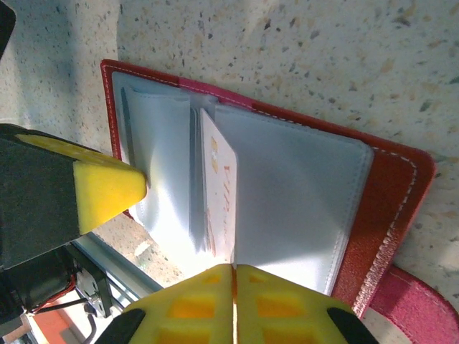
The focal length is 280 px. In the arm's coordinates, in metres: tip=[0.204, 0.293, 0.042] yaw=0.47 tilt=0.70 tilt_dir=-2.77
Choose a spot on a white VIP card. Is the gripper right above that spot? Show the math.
White VIP card: pixel (220, 160)
Where the gripper would land: (278, 240)
Error right in the picture ≈ -0.022 m
Error up in the picture ≈ 0.031 m
Picture right, in the arm's axes = (cos(yaw), sin(yaw)) = (cos(0.47), sin(0.47)) = (0.892, 0.453)
Picture up, in the arm's axes = (-sin(yaw), cos(yaw)) = (-0.453, 0.892)
Move = error right · picture right + error up · picture up = -0.022 · (0.892, 0.453) + 0.031 · (-0.453, 0.892) = (-0.034, 0.018) m
Goal = tip + move = (0.204, 0.293) + (-0.034, 0.018) = (0.170, 0.311) m
Length of the move = √((-0.034)² + 0.018²) = 0.038 m
Lined up (within 0.02 m)? 0.038 ≥ 0.02, so no
